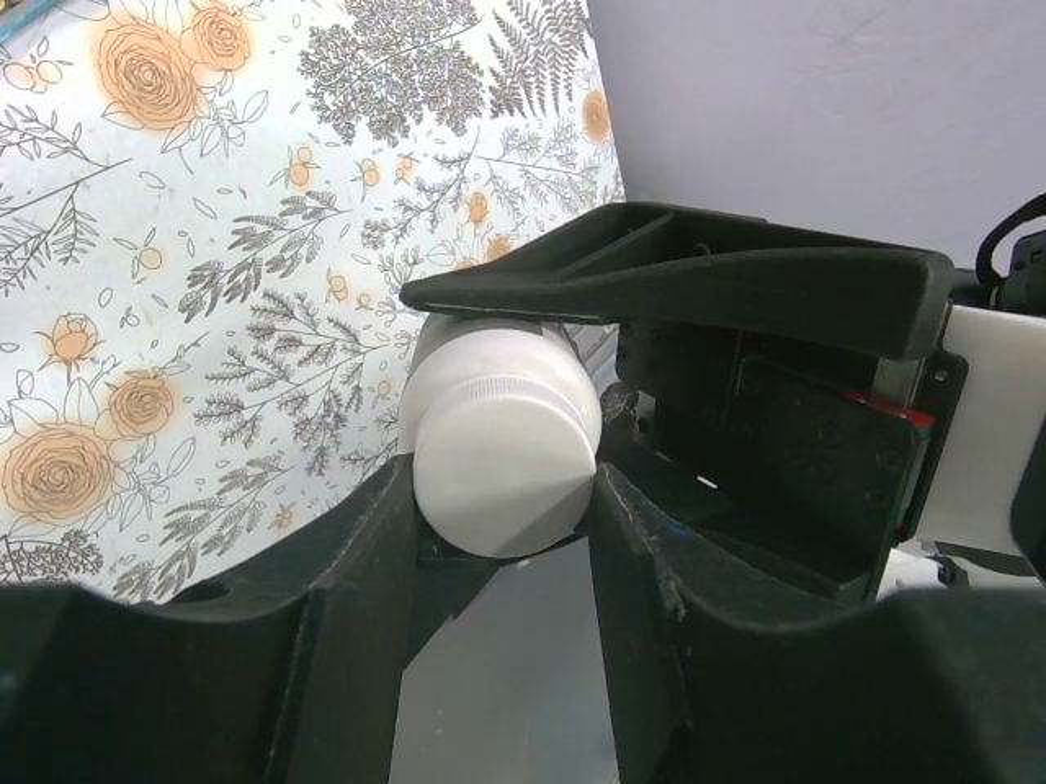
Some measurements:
(1) Before I do anything, I need to know how wide the round white cap is. Report lengths in centimeters.
Solution: 3.8 cm
(2) Judging from the image, how far is the round white cap seen at 502,453 from the leaf seen at 30,412 in centimeters?
Solution: 22.0 cm
(3) Determine whether the leaf seen at 30,412 or the round white cap is closer to the camera.
Solution: The round white cap
